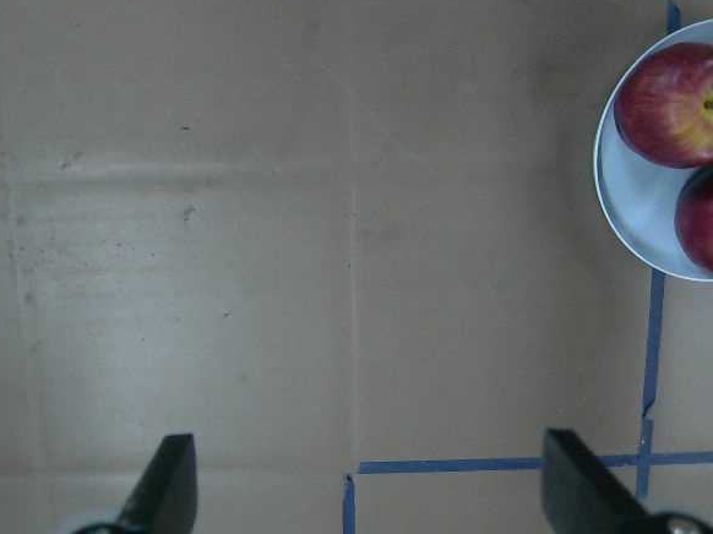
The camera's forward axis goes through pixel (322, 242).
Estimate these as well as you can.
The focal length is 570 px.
Question: Give the apple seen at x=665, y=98's coordinates in the camera frame, in centimeters, with axes x forward, y right, z up.
Answer: (33.8, 20.5, 8.6)

